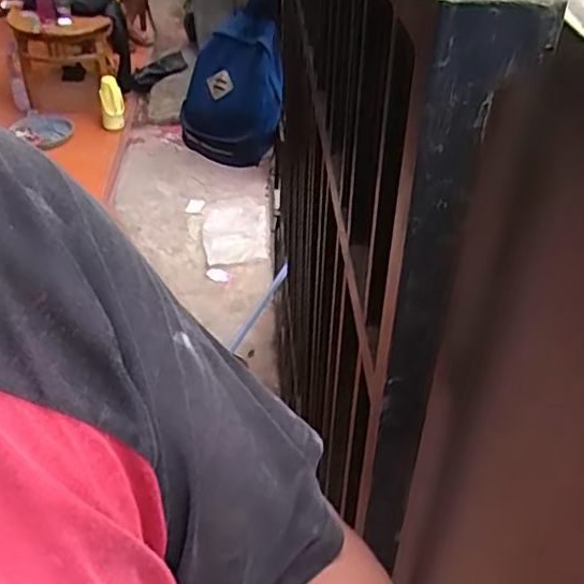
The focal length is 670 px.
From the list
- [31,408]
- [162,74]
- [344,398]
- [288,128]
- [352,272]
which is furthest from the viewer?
[162,74]

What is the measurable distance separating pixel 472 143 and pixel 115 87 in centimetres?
243.1

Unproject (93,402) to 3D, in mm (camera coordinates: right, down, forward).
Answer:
(-68, 37, 232)

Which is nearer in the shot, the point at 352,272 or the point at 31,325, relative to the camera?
the point at 31,325

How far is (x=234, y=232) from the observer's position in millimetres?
2398

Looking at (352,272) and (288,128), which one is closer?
(352,272)

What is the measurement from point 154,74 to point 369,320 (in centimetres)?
244.0

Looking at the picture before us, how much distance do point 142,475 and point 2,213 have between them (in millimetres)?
106

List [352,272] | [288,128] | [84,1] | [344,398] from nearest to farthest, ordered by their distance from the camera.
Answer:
[352,272]
[344,398]
[288,128]
[84,1]

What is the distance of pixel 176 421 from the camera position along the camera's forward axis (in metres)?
0.277

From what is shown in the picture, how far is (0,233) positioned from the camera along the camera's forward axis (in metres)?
0.215

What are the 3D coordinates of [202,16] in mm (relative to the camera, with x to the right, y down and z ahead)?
(-315, -969, 2325)

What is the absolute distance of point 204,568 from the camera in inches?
12.32

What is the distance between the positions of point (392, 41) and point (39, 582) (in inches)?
12.08

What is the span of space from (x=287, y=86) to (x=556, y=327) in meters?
1.222

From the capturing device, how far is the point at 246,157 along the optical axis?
165.3cm

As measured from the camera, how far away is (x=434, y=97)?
0.332 meters

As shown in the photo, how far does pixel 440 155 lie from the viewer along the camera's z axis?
0.349 metres

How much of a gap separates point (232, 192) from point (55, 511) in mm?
2395

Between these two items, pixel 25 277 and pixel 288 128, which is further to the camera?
pixel 288 128

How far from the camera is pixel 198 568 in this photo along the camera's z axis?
1.017ft

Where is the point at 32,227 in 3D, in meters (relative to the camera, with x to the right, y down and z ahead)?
(-0.085, -0.021, 0.221)

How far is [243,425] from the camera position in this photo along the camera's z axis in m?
0.328
